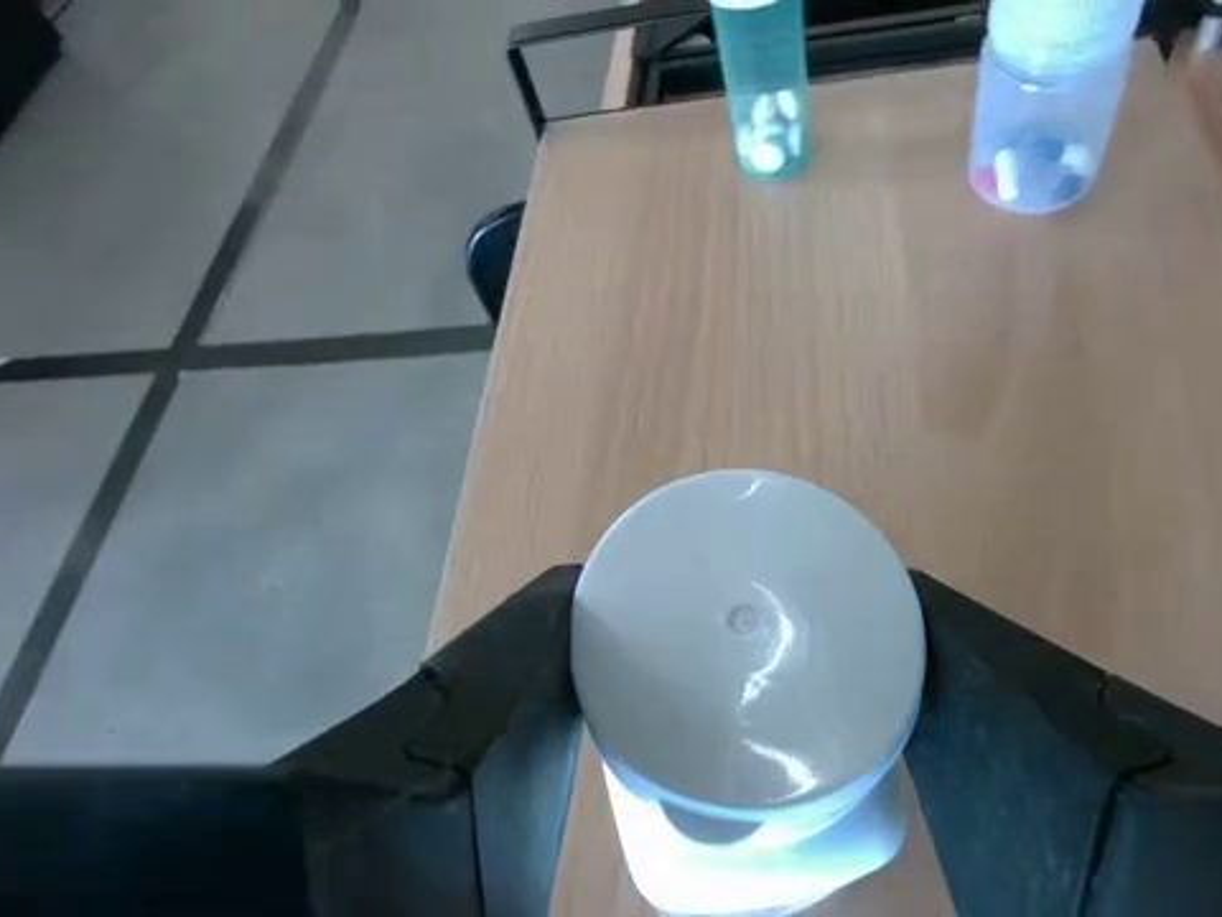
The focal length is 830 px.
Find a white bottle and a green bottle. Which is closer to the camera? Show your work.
White bottle: at (747, 673), depth ≈ 8.6 cm
Green bottle: at (759, 90), depth ≈ 23.0 cm
Compare the depths: 8.6 < 23.0
Closer to the camera: white bottle
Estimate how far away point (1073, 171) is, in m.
0.212
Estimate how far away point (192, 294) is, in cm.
189.0
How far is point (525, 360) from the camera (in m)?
0.232
